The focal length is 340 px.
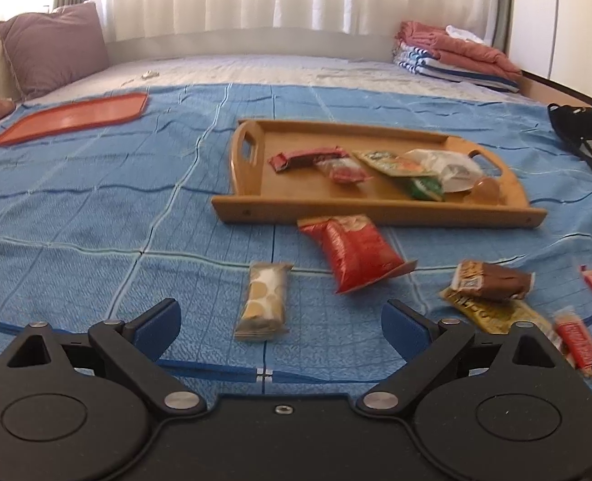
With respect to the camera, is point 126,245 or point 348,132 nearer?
point 126,245

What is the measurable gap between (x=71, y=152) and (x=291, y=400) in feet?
1.77

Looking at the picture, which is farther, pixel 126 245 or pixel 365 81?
pixel 365 81

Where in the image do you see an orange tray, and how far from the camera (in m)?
[72,118], 0.594 m

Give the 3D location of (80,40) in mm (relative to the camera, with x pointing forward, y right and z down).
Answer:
(1100, -970, -889)

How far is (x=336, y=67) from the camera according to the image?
1.25 metres

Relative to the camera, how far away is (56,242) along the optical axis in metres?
0.26

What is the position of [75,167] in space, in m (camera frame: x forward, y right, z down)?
(0.391, -0.306, -0.098)

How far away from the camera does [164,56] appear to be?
1.46 metres

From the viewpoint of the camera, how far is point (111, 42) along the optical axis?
4.431ft

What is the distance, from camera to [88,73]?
3.980 feet

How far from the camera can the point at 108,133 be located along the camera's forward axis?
0.51m

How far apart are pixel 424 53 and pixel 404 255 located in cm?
133.3

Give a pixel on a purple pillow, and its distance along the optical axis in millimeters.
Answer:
[52,47], 936 millimeters

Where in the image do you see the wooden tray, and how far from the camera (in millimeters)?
(376, 209), 308 millimeters

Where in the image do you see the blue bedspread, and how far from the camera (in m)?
(58, 215), 0.299 m

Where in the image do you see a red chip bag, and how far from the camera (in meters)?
(354,252), 0.240 meters

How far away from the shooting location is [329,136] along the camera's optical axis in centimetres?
49.4

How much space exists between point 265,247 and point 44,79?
1.32 meters

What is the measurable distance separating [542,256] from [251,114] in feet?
1.73

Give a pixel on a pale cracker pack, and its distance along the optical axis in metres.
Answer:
[264,300], 0.213 metres

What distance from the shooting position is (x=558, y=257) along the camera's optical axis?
27.4 centimetres

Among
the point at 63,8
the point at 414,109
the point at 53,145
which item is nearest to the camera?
the point at 53,145
